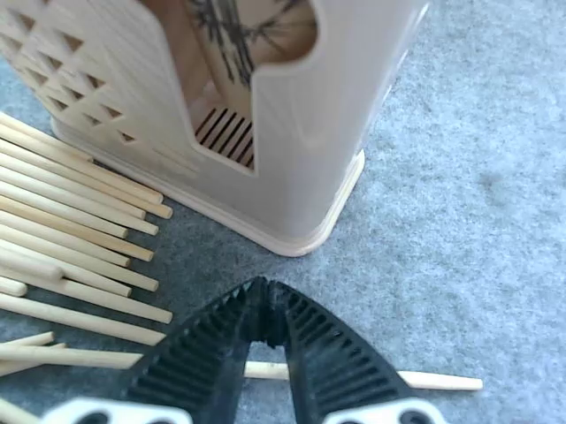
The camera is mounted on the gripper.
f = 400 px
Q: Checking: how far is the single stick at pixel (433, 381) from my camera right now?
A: 15.5 cm.
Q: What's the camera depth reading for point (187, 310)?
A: 16.0 cm.
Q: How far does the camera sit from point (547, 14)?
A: 25.3 cm.
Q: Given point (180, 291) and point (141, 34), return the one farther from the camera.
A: Point (180, 291).
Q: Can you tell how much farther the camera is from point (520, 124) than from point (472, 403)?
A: 5.8 cm.
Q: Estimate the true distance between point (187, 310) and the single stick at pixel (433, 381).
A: 10.0 cm.
